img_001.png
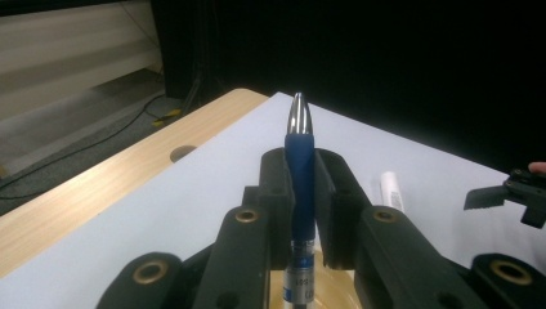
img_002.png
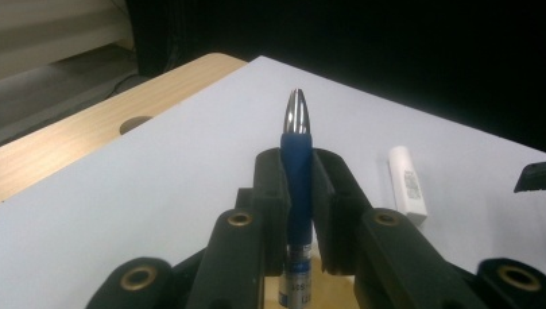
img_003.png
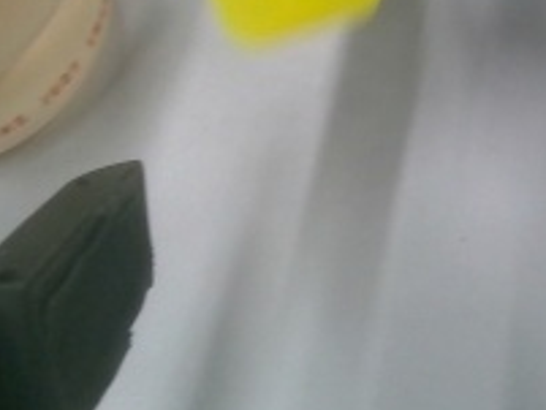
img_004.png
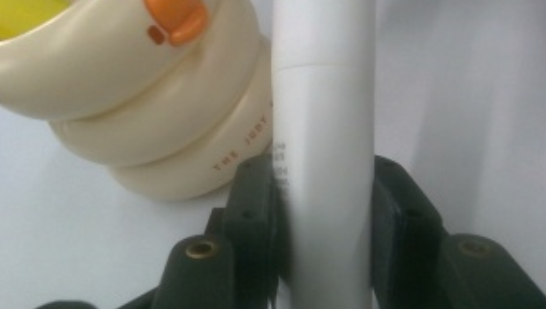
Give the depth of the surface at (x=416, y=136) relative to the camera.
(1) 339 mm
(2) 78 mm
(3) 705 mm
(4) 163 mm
(4) 163 mm
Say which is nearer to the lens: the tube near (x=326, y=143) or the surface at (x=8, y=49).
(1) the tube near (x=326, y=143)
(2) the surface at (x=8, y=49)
(1) the tube near (x=326, y=143)
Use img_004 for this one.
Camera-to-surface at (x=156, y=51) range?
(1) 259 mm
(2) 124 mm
(2) 124 mm
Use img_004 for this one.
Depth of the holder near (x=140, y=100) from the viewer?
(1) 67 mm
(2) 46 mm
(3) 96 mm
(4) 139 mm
(4) 139 mm
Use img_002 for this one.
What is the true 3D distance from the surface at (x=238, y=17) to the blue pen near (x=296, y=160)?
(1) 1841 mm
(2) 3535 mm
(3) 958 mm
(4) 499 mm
(3) 958 mm
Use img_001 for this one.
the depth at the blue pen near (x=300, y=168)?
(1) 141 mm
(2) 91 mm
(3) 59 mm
(2) 91 mm
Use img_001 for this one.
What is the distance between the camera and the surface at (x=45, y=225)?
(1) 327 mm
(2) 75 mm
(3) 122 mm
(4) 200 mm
(1) 327 mm
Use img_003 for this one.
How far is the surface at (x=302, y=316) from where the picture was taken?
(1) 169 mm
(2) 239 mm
(1) 169 mm
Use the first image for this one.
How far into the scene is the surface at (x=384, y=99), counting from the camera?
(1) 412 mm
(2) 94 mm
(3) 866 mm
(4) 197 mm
(3) 866 mm
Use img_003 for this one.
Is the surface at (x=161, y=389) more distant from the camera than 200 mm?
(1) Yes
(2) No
(2) No
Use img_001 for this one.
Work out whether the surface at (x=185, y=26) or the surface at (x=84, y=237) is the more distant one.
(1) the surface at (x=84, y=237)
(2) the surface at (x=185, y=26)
(2) the surface at (x=185, y=26)
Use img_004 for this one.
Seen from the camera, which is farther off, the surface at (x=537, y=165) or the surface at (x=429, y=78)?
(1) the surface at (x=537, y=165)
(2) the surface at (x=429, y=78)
(2) the surface at (x=429, y=78)
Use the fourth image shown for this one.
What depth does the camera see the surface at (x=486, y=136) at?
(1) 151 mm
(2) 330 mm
(1) 151 mm
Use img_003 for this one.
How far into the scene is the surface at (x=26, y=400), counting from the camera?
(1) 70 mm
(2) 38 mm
(1) 70 mm
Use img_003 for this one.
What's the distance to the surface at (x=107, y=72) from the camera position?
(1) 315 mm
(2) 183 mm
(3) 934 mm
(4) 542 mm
(2) 183 mm
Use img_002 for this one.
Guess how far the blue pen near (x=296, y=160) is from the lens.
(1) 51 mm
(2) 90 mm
(2) 90 mm
